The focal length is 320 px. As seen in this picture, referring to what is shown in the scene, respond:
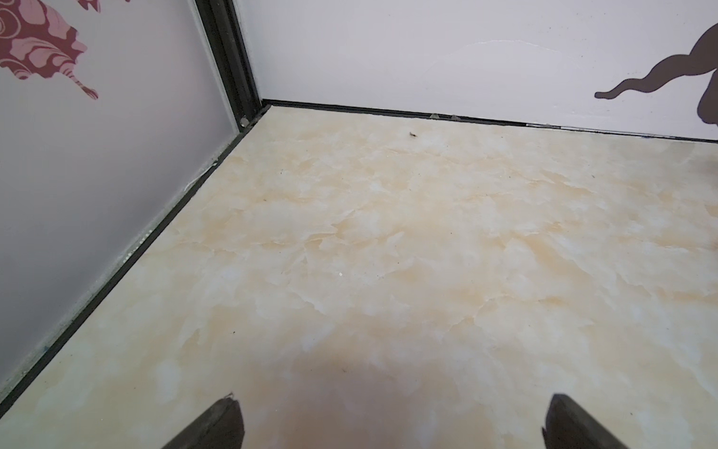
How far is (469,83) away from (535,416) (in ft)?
1.163

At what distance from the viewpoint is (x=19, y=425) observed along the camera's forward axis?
7.08 inches

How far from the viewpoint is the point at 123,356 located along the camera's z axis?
0.202m

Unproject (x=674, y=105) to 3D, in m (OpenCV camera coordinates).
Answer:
(0.379, -0.133, 0.352)

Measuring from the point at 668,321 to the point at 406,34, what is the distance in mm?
364

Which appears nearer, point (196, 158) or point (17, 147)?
point (17, 147)

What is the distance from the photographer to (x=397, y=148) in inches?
13.54

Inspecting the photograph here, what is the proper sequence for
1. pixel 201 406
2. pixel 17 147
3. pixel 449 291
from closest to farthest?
pixel 201 406 < pixel 449 291 < pixel 17 147

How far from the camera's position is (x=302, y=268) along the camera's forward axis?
240 mm

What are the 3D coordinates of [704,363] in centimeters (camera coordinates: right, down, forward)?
(21.2, 8.0, 17.3)

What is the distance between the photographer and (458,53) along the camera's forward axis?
0.381m

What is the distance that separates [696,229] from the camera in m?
0.246

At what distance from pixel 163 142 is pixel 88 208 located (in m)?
0.095

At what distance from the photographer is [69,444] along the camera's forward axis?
0.562ft

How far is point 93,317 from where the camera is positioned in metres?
0.222

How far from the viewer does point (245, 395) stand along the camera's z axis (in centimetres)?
18.1

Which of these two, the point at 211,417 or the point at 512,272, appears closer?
the point at 211,417

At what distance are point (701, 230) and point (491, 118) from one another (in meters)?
0.244

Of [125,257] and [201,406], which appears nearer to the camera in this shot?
[201,406]

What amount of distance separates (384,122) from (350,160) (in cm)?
8.2

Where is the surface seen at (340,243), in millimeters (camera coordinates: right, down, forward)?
(-13, 14, 254)

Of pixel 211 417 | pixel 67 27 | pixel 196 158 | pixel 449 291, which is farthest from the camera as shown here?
pixel 196 158

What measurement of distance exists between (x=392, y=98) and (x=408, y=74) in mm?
35
